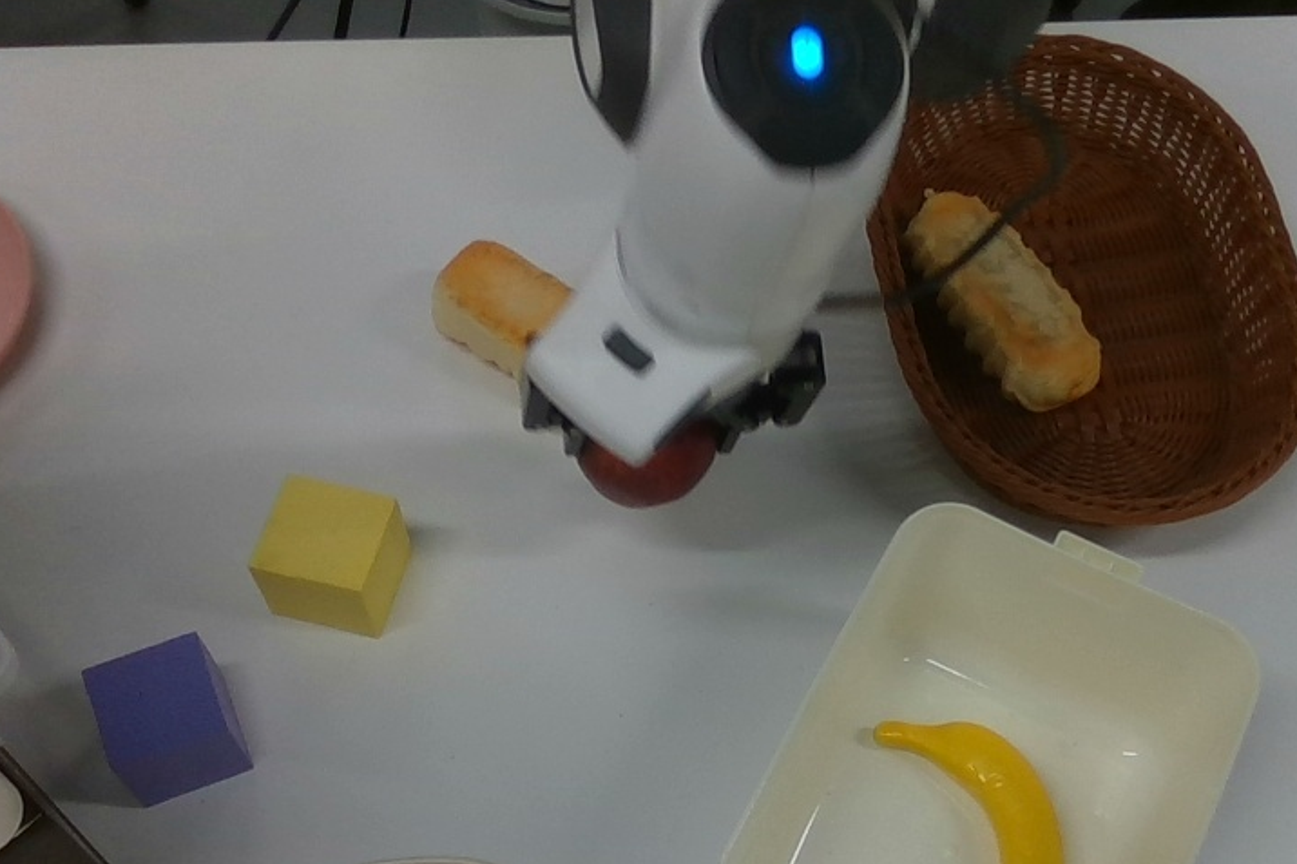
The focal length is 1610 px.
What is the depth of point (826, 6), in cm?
51.9
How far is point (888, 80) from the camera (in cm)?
52.3
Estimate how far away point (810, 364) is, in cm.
76.6
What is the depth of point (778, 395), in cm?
81.2
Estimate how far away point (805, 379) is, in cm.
76.6
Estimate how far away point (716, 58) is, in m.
0.512
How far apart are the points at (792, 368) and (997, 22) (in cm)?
20.8
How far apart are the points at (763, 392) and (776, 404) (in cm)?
0.9
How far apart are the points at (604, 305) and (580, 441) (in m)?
0.187
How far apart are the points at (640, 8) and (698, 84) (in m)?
0.066
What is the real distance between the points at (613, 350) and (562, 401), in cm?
2.8
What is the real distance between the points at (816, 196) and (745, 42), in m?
0.053
